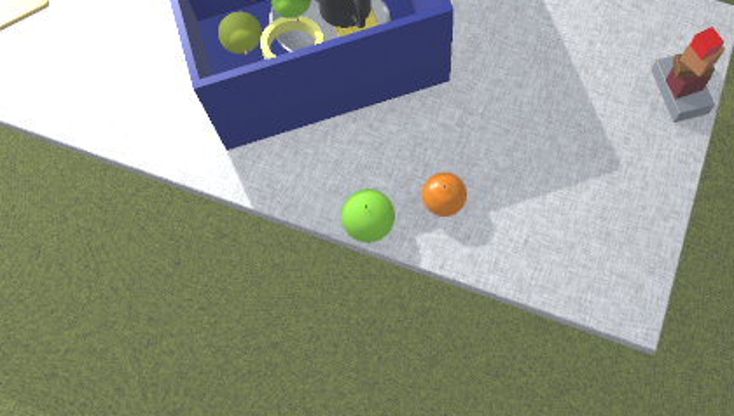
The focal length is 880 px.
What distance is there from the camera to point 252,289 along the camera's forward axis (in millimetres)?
2032

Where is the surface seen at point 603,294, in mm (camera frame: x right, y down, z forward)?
(348, 127, 1301)

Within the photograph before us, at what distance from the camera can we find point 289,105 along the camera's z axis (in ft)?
4.39

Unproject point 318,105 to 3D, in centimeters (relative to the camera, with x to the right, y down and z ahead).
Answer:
(-7.6, -16.0, 136.7)

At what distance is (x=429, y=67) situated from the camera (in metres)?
1.36

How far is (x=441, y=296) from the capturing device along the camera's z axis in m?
2.00

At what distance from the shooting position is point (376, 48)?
4.120 ft

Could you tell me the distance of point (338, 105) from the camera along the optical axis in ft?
4.55

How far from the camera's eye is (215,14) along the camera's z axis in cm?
149.1

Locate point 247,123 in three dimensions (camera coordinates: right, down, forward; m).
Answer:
(-0.184, -0.130, 1.348)

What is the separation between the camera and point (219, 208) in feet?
6.89

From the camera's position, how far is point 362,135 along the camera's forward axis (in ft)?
4.62
